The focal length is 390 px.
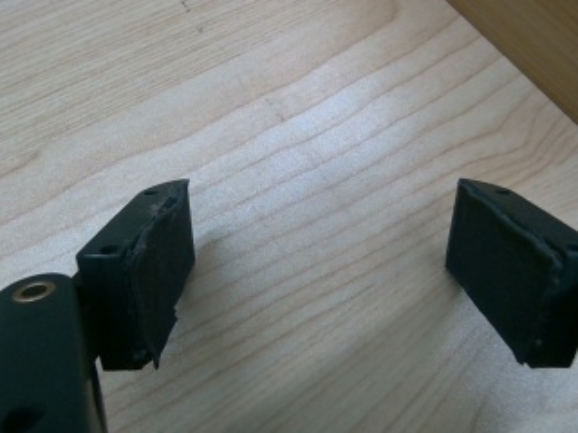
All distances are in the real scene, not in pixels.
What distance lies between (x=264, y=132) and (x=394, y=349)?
0.233 ft

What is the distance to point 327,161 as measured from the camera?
115 mm

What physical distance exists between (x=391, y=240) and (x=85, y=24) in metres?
0.13

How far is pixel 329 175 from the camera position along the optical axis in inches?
4.46

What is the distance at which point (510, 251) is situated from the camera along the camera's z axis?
0.235 feet

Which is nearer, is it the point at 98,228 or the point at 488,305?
the point at 488,305

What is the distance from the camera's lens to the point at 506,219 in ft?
0.24

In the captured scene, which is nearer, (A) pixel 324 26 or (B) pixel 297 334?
(B) pixel 297 334

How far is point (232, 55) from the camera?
0.13m

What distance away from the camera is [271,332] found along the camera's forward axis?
0.10 m

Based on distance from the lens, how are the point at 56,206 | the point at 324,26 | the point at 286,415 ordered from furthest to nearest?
1. the point at 324,26
2. the point at 56,206
3. the point at 286,415

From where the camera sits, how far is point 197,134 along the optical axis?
0.391ft

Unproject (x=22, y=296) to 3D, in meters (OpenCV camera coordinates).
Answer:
(-0.041, 0.012, 0.061)

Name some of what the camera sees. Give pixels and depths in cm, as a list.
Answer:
- table [291, 118]: 12.1 cm

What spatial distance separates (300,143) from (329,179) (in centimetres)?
1.5

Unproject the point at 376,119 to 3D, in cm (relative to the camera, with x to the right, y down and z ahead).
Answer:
(2.7, -3.0, 12.0)

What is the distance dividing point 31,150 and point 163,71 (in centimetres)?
4.7

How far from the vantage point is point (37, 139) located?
0.391ft
